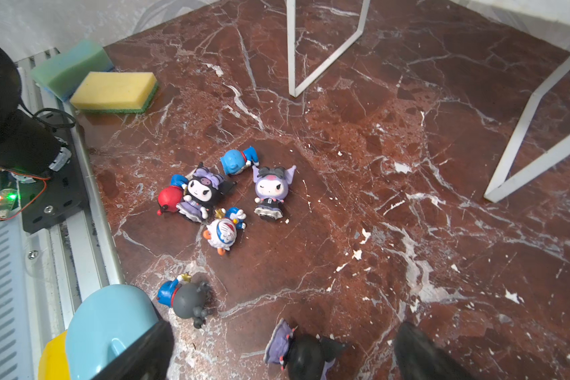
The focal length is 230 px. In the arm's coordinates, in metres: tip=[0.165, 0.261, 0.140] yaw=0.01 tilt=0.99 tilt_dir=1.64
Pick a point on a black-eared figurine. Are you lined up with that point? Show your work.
Black-eared figurine: at (303, 357)
Spot straight below the gripper: (289, 336)
Gap right in the image ≈ 0.011 m
Gap up in the image ≈ -0.014 m
Image right, in the arm's axes = (cos(yaw), sin(yaw)) = (cos(0.01), sin(0.01)) = (1.000, 0.010)
Image up, in the arm's axes = (-sin(yaw), cos(yaw)) = (-0.010, 1.000)
Move = gap right × image right + gap up × image up = 0.011 × (1.000, 0.010) + (-0.014) × (-0.010, 1.000) = (0.011, -0.014) m
Target = tip + move = (0.165, 0.261) + (0.011, -0.014) = (0.176, 0.247) m
Length of the move = √(0.011² + (-0.014)²) = 0.018 m
Lined up (within 0.02 m)? 0.018 < 0.02, so yes
